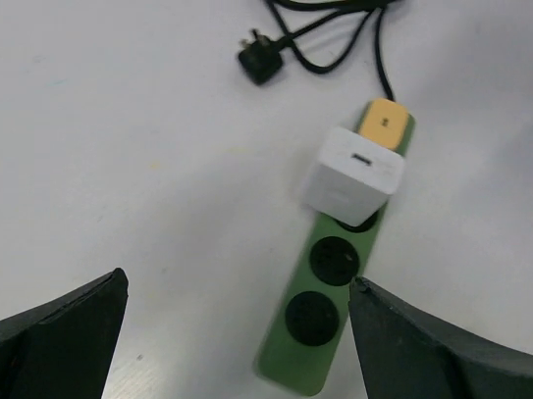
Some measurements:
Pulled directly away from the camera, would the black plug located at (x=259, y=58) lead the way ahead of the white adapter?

yes

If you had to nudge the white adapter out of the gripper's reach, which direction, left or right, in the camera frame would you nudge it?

right

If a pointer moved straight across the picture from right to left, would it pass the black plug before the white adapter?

no

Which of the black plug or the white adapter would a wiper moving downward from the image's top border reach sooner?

the black plug

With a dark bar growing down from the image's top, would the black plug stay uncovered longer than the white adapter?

no

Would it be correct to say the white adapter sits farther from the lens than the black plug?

no

